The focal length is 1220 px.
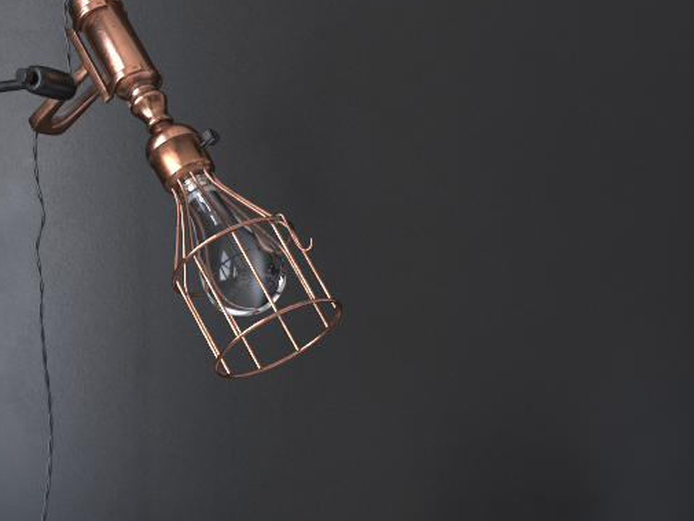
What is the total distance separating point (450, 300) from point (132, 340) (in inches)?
24.2

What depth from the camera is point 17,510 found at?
2.38 m

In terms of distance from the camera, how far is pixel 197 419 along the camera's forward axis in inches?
92.9

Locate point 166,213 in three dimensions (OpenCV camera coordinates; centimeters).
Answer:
(-34, -9, 239)

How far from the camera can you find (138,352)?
238 centimetres

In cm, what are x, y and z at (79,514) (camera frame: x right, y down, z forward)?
(-52, 49, 237)

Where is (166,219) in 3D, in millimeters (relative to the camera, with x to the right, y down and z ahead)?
(-343, -77, 2388)

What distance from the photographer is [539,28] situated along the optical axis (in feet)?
7.72

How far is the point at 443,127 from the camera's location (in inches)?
92.8

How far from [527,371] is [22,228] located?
1.01 m

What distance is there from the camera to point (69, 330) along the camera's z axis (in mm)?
2391

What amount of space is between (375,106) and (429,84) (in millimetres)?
111

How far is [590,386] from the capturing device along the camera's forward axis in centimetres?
230

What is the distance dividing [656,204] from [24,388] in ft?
4.15

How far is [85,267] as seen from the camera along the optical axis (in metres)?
2.40

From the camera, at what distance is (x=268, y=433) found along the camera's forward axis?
235cm

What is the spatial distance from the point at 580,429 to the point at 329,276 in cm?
57

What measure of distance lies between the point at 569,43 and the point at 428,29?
27 cm
